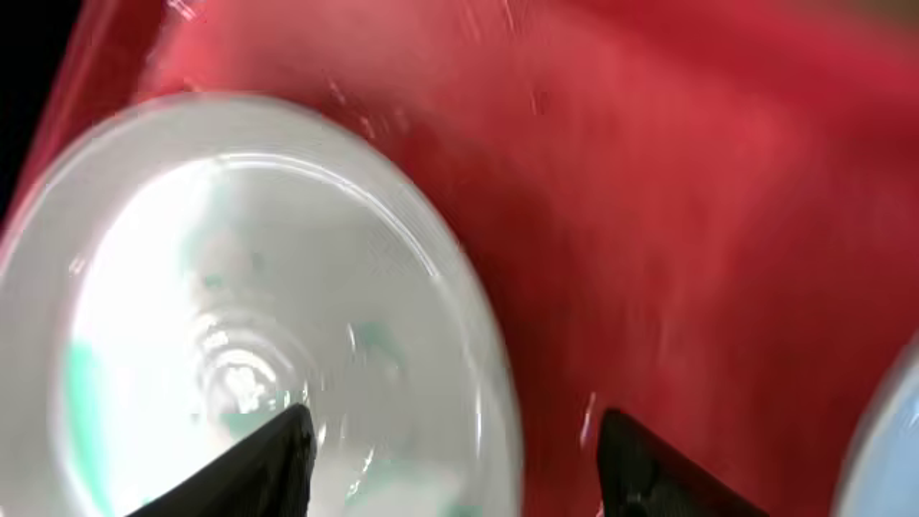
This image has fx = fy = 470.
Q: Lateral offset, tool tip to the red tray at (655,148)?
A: Right 2.0 inches
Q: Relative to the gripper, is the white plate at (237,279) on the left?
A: Yes
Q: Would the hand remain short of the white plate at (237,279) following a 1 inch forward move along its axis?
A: Yes
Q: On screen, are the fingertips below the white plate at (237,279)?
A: Yes
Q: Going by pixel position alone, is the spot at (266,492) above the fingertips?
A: No
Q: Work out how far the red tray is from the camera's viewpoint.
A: 4.6 inches
